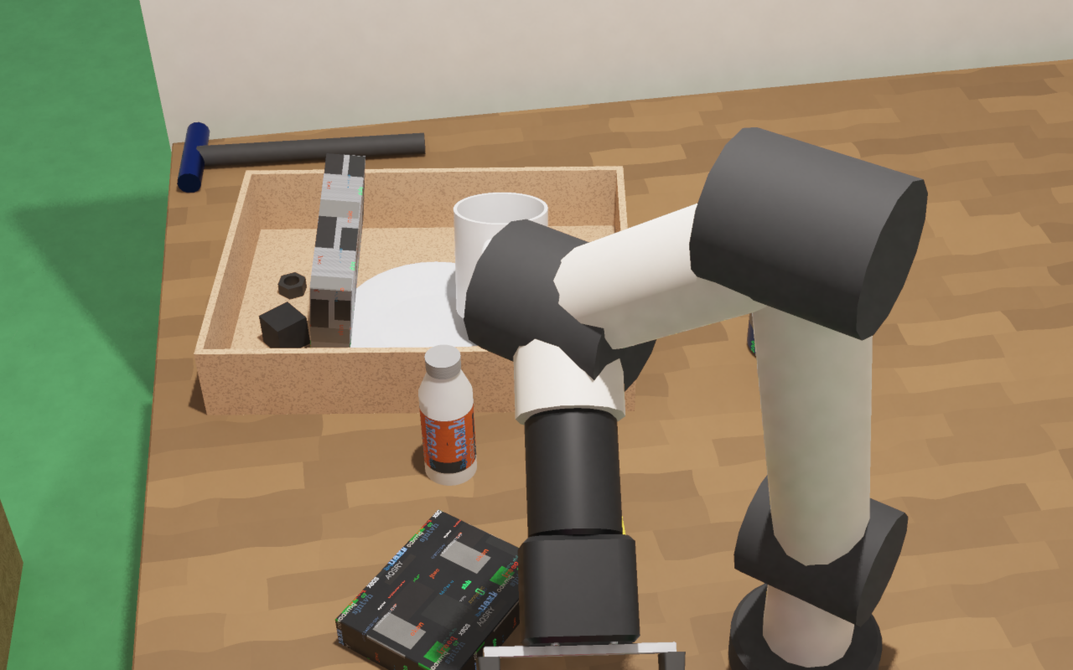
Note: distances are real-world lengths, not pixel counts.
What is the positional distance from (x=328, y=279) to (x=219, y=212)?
0.334m

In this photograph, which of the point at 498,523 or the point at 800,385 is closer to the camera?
the point at 800,385

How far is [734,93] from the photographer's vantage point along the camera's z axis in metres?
1.796

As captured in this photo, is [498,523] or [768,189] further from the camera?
[498,523]

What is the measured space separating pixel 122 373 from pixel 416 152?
1.006 m

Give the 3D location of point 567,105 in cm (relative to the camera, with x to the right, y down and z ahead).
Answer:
(4.0, -29.0, 183.6)

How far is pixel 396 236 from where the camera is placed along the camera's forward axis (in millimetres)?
1572

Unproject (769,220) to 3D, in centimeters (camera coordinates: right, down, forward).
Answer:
(11.7, -5.8, 73.3)

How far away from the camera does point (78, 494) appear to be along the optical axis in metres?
2.256

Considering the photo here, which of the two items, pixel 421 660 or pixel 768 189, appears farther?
pixel 421 660

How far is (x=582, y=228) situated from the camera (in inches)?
62.12

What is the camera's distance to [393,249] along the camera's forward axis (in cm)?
155.4

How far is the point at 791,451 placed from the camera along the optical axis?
2.932 feet

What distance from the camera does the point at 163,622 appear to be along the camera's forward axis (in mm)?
1174

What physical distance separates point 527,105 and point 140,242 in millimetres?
1200

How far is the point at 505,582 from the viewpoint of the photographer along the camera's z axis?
1161 mm

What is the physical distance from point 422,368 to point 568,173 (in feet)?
1.062

